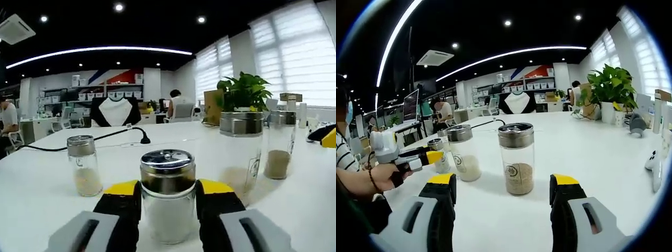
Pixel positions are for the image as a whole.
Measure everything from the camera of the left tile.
Q: Need depth of the point at (x=74, y=50) from the camera. Roughly is fine.
A: 9 feet
Q: Give the 3D distance separating the point at (x=216, y=116) and the point at (x=194, y=111). Roughly is fine.
A: 7 feet
Q: Which one is closer up, the point at (x=221, y=172) or the point at (x=204, y=80)?
A: The point at (x=221, y=172)
